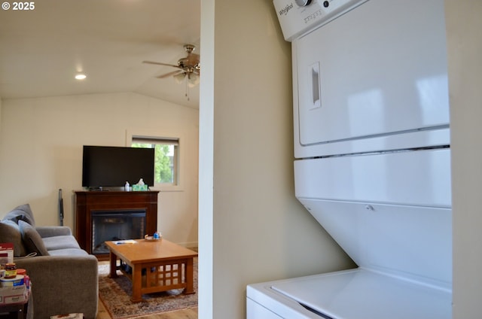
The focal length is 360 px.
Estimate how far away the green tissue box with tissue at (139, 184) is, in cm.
577.7
